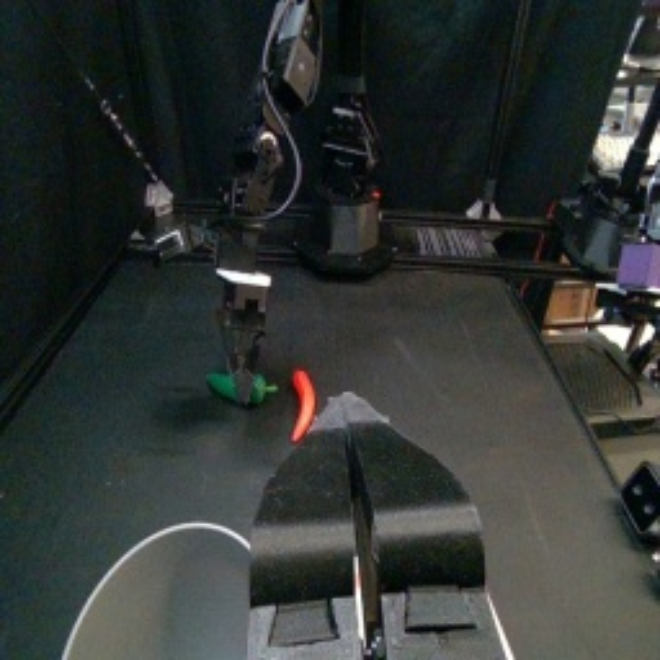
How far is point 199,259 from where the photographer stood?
84.7 centimetres

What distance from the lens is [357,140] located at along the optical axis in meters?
0.730
